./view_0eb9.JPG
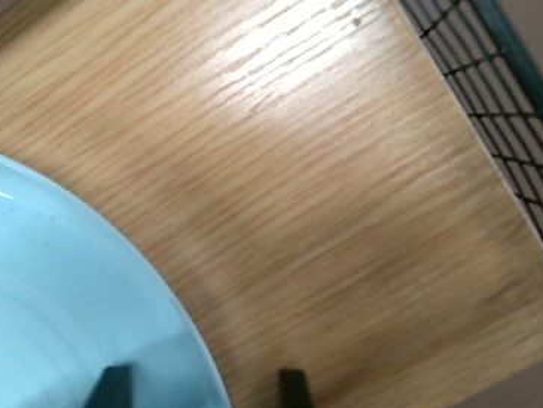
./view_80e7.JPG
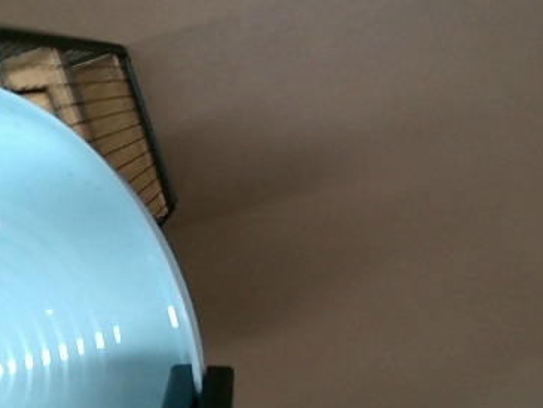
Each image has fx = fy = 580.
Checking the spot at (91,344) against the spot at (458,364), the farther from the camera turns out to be the spot at (458,364).
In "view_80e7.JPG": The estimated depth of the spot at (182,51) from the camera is 0.51 meters.
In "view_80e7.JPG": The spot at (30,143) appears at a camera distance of 0.19 meters.
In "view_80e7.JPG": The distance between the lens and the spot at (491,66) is 0.50 meters.
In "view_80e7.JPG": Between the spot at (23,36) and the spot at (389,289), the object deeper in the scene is the spot at (389,289).
